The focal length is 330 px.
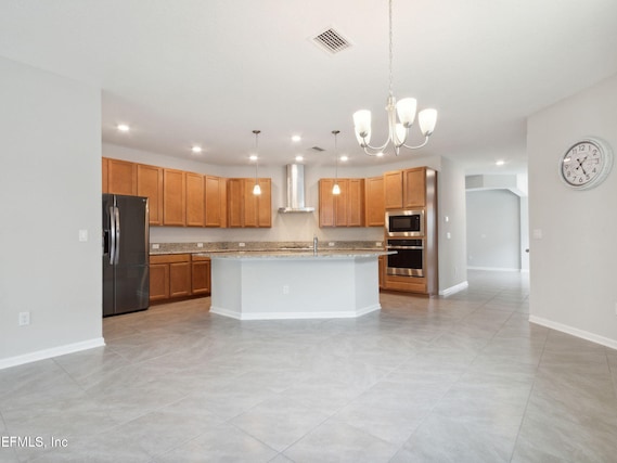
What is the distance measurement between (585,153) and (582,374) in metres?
2.30

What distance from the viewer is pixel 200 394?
2.26 meters

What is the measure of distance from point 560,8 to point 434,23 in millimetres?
804

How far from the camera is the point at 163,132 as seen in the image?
477 cm

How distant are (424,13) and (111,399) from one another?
3395mm

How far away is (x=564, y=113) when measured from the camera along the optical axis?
12.7ft

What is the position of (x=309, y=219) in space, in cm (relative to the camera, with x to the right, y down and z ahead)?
(1, -26, 737)

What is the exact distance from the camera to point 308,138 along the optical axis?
206 inches

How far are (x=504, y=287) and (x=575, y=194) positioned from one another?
3.88 meters

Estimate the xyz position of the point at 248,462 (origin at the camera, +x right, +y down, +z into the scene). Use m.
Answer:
(-0.29, 1.11, 1.58)

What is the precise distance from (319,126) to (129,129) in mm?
2699

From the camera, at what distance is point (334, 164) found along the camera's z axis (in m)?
7.12

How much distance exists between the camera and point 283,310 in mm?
4431

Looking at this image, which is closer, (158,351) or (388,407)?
(388,407)

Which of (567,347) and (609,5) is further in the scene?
(567,347)

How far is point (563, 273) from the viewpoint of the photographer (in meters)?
3.91

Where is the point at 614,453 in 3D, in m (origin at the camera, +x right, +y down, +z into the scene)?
(1.52, 1.10, 1.71)

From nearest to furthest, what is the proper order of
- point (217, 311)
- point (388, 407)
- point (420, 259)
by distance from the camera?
point (388, 407), point (217, 311), point (420, 259)

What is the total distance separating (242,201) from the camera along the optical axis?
270 inches

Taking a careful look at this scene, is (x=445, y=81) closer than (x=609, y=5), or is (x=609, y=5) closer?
(x=609, y=5)

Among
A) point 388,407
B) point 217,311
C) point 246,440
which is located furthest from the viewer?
point 217,311

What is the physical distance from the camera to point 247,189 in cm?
688

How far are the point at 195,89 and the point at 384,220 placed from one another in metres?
4.54
